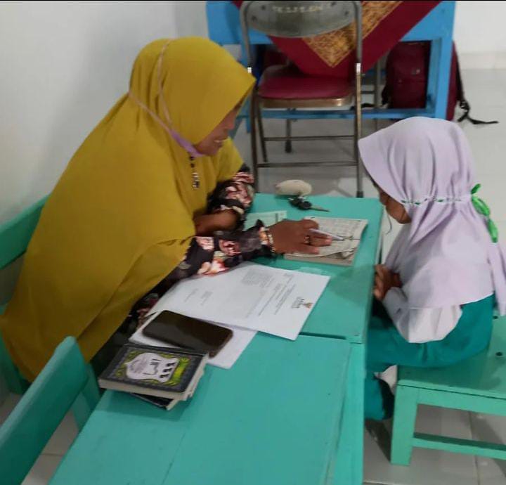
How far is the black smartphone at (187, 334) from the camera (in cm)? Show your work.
Edges: (149, 322), (225, 345)
Actual span across the line of sight ~ 15.2 cm
Span in pixels = sqrt((225 - 149)**2 + (345 - 322)**2) = 79 px
Focal length ~ 510 px
Distance from the camera = focal length * actual span / span in pixels = 510 * 15.2 / 79 = 98.1 cm
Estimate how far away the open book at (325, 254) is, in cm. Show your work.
Edges: (285, 257), (367, 220)
Actual span across the line of sight ~ 22.4 cm
Span in pixels = sqrt((367 - 285)**2 + (257 - 220)**2) = 90 px
Distance from the camera = focal length * actual span / span in pixels = 510 * 22.4 / 90 = 126.9 cm
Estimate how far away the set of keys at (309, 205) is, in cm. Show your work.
Edges: (287, 198), (329, 211)
Actual span across the line of sight ~ 12.7 cm
Span in pixels = sqrt((329 - 287)**2 + (211 - 198)**2) = 44 px
Distance from the camera = focal length * actual span / span in pixels = 510 * 12.7 / 44 = 147.2 cm
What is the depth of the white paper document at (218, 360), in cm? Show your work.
Edges: (136, 330), (244, 350)
Actual span across the line of sight ~ 20.7 cm
Span in pixels = sqrt((244 - 136)**2 + (350 - 330)**2) = 110 px
Distance from the camera = focal length * actual span / span in pixels = 510 * 20.7 / 110 = 96.0 cm
